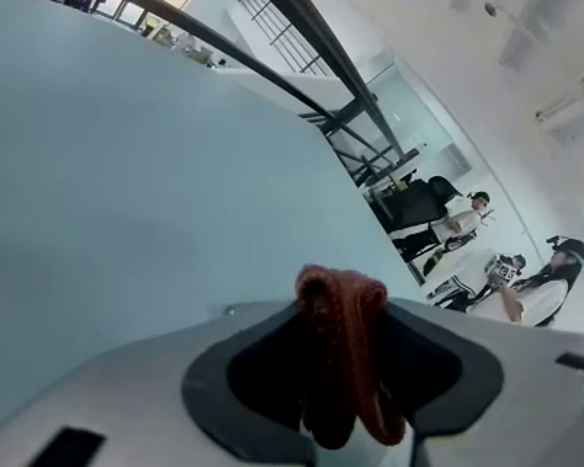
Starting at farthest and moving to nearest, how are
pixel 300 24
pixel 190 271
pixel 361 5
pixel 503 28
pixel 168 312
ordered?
1. pixel 361 5
2. pixel 503 28
3. pixel 300 24
4. pixel 190 271
5. pixel 168 312

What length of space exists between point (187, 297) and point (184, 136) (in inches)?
7.83

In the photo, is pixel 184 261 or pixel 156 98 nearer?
pixel 184 261

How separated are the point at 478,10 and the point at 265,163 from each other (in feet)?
16.21

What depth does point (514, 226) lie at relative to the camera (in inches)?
104.48

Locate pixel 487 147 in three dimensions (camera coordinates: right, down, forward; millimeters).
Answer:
(3265, -1348, 2601)

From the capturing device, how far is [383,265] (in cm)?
55.7

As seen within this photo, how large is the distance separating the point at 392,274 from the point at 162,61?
2.296 ft

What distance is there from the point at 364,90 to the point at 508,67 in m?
4.06

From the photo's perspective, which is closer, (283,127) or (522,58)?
(283,127)

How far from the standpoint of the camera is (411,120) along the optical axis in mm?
4236

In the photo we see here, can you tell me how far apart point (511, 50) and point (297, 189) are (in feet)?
14.70

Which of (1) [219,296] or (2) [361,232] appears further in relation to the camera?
(2) [361,232]

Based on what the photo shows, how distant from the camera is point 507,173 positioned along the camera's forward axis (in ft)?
8.28

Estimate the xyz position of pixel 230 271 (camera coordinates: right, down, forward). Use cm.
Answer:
(-6.1, 3.8, 22.3)

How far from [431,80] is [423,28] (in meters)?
1.14

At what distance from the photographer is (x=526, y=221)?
2.53 metres

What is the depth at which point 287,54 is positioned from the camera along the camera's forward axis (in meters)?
4.21

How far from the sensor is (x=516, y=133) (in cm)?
224.4

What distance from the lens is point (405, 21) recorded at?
2588 mm

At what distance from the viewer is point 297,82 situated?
2303mm

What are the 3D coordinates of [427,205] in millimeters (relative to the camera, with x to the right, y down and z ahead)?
(918, -165, 1310)

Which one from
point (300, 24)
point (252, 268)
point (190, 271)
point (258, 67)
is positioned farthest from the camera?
point (258, 67)
